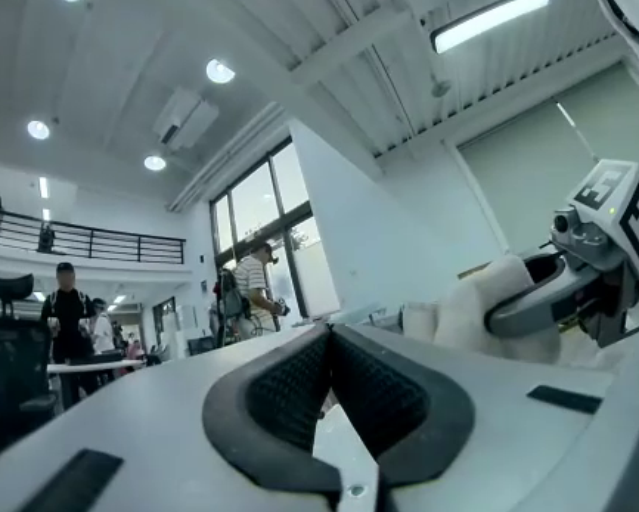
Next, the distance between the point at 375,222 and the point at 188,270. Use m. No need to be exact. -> 5.1 m.
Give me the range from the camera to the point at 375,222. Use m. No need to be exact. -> 3.6 m.
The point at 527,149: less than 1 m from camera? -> No.
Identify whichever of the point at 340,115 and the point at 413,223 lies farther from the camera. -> The point at 413,223.
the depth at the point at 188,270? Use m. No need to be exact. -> 5.6 m.
